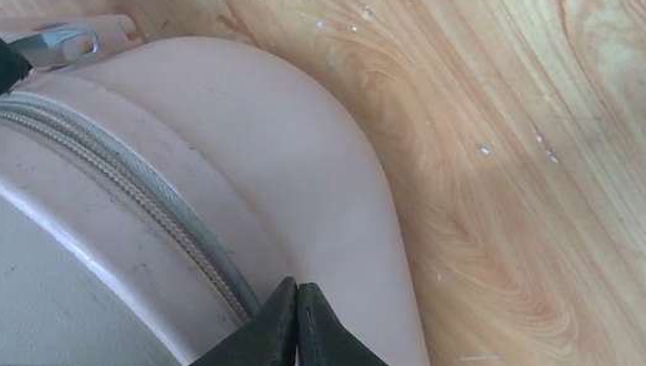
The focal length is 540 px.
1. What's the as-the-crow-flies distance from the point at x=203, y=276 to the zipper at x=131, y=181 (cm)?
Approximately 3 centimeters.
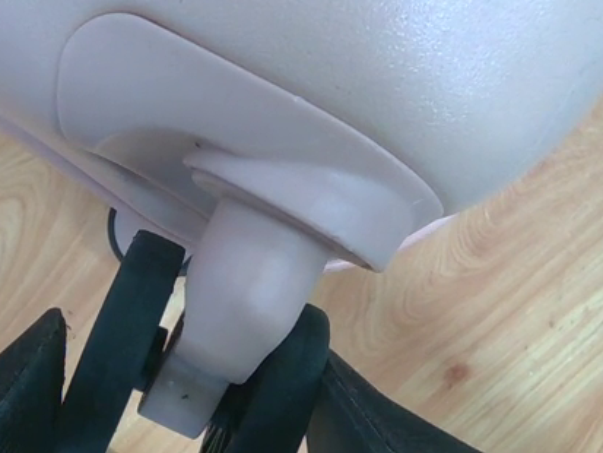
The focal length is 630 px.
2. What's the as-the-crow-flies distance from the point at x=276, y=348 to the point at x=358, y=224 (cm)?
Approximately 3 centimeters.
